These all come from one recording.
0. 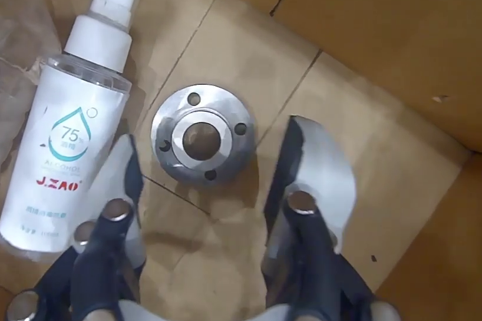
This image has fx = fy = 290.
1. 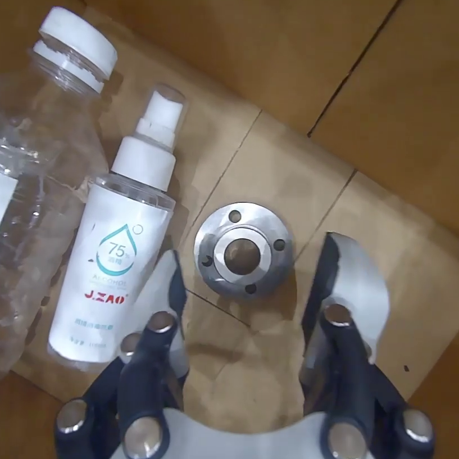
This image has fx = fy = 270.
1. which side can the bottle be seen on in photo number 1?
left
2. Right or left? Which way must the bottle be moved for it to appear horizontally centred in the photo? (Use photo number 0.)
right
